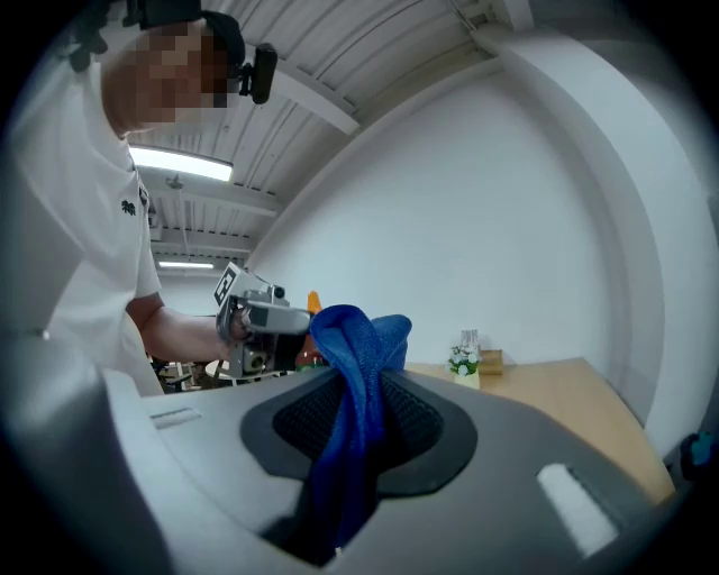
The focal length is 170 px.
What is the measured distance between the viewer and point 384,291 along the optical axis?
44.85 inches

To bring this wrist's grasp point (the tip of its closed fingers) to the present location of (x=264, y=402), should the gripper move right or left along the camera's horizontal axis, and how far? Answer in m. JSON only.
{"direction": "left", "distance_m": 0.033}

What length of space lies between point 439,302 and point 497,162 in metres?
0.860

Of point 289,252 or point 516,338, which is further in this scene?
point 289,252

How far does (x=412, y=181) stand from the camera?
1.008 metres

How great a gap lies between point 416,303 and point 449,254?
0.345 meters

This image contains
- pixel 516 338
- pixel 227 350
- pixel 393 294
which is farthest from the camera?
pixel 393 294

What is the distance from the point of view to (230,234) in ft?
10.293

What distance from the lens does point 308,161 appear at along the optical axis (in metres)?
1.807

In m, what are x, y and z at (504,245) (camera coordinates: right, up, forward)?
(0.702, 0.190, 0.672)

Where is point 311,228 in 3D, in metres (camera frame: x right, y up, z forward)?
(-0.545, 0.619, 1.794)

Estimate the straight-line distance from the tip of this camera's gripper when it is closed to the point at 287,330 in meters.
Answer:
0.078

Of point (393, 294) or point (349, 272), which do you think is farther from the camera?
point (349, 272)

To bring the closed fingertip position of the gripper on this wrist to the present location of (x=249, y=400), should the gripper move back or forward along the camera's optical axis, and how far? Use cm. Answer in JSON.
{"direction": "back", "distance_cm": 5.1}

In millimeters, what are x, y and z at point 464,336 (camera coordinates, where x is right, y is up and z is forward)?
(511, -257, 744)

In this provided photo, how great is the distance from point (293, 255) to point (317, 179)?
3.143ft

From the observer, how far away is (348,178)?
56.19 inches

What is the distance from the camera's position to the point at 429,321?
925mm

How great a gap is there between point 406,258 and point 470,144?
83.2 cm

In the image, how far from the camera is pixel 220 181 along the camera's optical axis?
5.658ft

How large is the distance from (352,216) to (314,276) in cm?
73.2

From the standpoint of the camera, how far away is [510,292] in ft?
2.145

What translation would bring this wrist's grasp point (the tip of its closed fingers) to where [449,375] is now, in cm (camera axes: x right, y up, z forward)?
(43.6, -38.9, 60.1)

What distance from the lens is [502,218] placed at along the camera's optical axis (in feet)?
2.206

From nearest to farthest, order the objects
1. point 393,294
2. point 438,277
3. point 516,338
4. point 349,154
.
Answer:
point 516,338, point 438,277, point 393,294, point 349,154

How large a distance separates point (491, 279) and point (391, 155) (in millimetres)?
1126

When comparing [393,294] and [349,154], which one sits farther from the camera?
[349,154]
